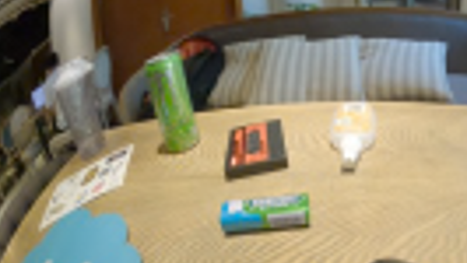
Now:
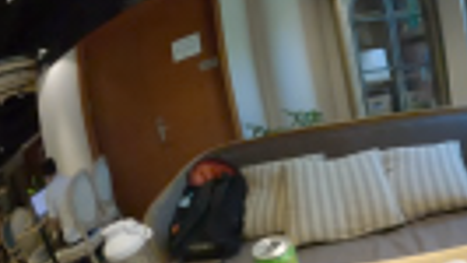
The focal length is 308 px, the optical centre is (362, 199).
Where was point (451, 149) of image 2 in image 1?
[435, 47]
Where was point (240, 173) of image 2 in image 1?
[222, 50]
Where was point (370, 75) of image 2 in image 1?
out of view
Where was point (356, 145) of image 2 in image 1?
[338, 31]
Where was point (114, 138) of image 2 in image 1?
[119, 30]
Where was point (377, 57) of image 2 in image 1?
out of view
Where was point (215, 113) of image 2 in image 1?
[220, 5]
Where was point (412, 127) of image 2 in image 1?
[399, 22]
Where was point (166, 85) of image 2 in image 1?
out of view
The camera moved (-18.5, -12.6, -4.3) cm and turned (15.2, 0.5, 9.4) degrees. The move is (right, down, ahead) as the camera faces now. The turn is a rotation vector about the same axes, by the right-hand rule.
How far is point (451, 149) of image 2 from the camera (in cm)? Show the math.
Same point in image 1: (435, 47)
Lens distortion: too large to triangulate
Estimated depth ≈ 133.8 cm
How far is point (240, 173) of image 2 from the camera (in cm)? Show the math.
Same point in image 1: (222, 50)
Lens distortion: too large to triangulate
Estimated depth ≈ 146.2 cm
